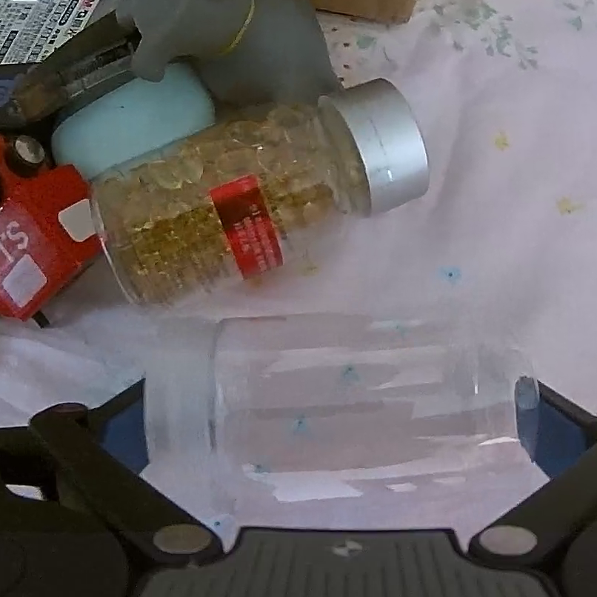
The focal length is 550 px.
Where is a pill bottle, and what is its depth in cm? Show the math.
Position in the image: (247, 196)
Edge pixels: (107, 256), (417, 125)
Span in the image = sqrt((417 - 107)^2 + (256 - 125)^2) = 337 px
Real span: about 9.1 cm
Depth = focal length * real span / span in the image = 550 * 9.1 / 337 = 14.9 cm
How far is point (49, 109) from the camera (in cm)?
15.2
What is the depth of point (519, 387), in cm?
11.7
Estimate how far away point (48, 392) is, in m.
0.157
